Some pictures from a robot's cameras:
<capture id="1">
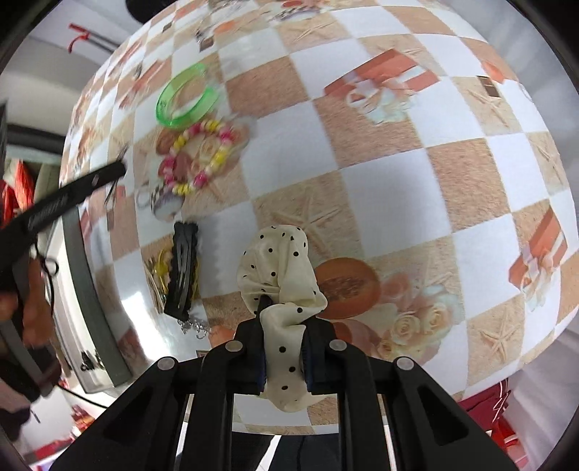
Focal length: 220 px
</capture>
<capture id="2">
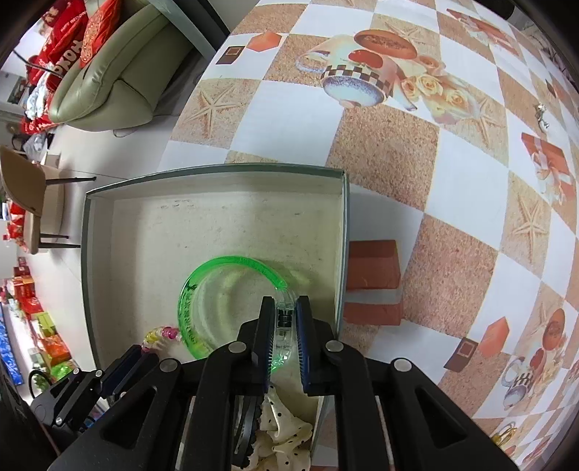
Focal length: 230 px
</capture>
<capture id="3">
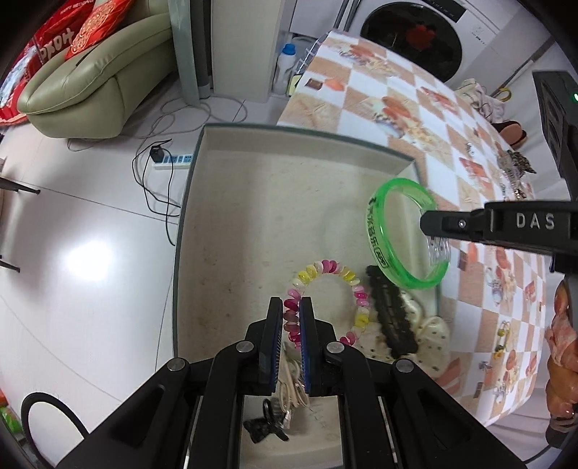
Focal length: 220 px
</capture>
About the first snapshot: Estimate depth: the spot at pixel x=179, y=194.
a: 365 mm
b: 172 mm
b
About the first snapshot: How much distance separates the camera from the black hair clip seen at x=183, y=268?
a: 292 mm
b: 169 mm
b
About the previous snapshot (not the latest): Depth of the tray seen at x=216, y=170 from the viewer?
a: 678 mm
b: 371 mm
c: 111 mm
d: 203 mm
c
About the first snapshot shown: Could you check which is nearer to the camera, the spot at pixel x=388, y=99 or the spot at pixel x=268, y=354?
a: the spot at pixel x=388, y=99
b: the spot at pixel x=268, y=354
b
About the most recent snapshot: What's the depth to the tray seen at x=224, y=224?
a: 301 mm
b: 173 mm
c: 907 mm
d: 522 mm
b
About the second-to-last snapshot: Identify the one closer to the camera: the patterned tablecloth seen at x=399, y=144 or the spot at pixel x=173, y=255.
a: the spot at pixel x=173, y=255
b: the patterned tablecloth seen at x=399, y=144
b
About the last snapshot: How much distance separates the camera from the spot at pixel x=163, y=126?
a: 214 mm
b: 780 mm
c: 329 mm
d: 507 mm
b
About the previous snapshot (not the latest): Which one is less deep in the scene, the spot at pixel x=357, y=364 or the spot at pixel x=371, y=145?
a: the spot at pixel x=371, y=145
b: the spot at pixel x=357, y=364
b
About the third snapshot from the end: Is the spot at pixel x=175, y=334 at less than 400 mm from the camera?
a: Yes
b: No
a
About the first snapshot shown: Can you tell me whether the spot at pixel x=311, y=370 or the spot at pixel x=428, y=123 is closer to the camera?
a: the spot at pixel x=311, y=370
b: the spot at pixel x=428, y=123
a
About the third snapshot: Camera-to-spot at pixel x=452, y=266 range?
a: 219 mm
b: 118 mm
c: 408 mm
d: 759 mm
a
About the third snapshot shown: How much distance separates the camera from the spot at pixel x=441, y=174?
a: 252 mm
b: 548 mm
a
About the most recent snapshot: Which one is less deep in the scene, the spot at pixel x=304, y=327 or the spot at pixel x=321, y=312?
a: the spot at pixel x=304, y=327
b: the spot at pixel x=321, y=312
a
